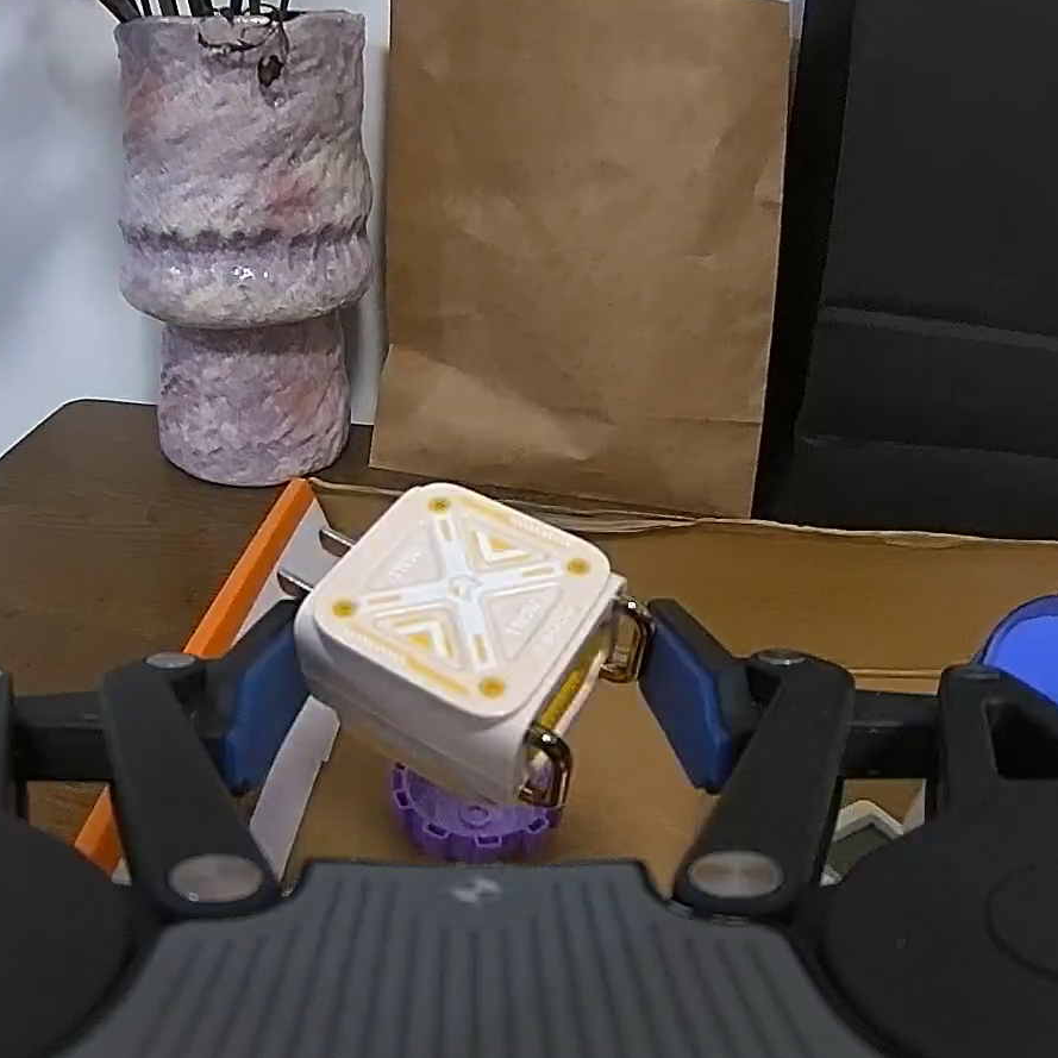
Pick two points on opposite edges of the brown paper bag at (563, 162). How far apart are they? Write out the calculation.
Actual size ≈ 20.7 cm
Edge pixels: (386, 150), (781, 178)
Size in the image = √((781 − 386)² + (178 − 150)²) = 396 px
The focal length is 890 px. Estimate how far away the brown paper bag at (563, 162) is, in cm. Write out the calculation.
Distance from the camera = focal length × actual size ÷ size in the image = 890 × 20.7 ÷ 396 = 46.5 cm
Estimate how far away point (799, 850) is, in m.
0.063
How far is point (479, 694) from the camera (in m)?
0.122
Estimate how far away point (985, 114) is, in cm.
34.8
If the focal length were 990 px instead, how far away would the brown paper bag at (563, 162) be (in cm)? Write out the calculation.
Distance from the camera = focal length × actual size ÷ size in the image = 990 × 20.7 ÷ 396 = 51.8 cm
